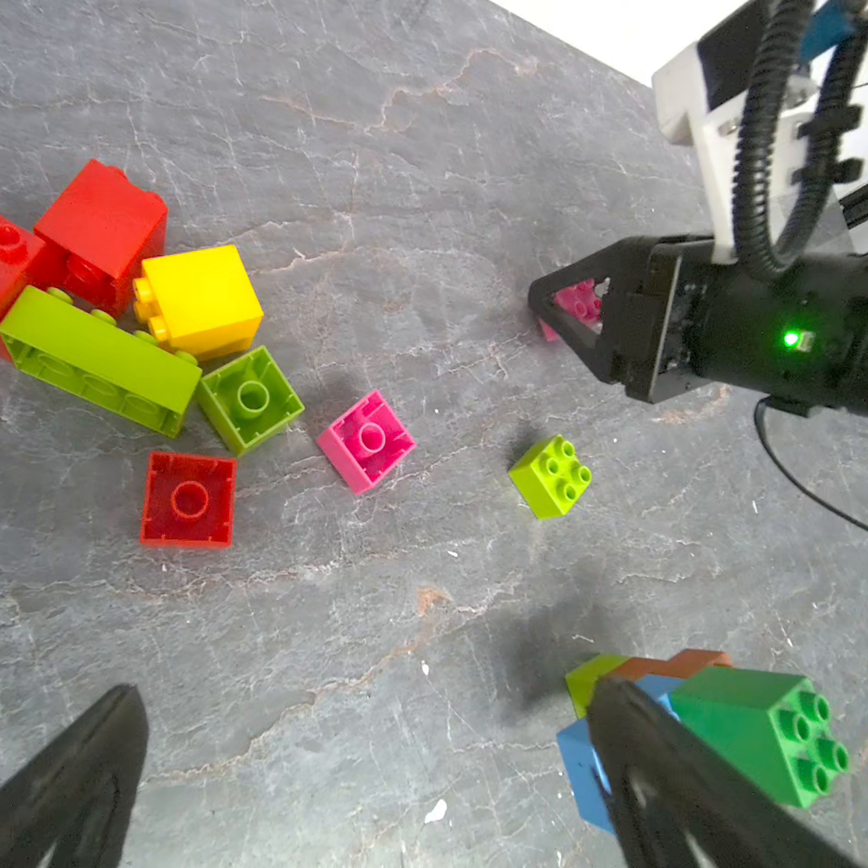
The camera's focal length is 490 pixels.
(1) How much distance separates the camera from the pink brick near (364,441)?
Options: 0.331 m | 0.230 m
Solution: 0.230 m
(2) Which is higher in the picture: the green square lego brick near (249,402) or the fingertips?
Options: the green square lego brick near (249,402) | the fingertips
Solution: the green square lego brick near (249,402)
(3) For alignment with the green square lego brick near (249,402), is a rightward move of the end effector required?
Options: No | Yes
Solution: No
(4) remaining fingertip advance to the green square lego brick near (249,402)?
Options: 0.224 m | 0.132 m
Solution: 0.132 m
